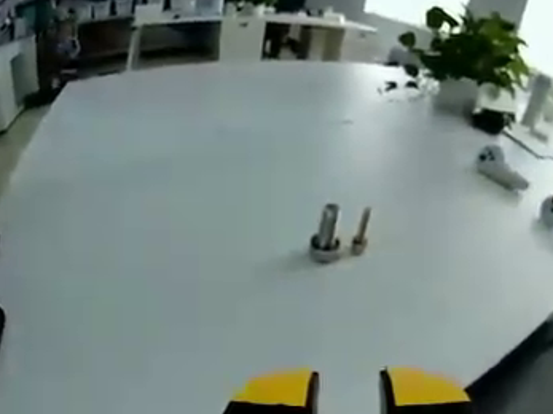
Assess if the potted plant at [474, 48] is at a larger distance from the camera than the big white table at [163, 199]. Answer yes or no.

Yes.

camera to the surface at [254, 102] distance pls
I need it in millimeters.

Approximately 792 mm.

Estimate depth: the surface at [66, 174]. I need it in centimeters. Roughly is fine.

Approximately 50 cm.

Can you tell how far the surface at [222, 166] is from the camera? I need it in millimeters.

Approximately 541 mm.

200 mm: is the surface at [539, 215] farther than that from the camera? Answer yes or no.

Yes.

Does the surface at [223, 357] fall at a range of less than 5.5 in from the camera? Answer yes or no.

No.

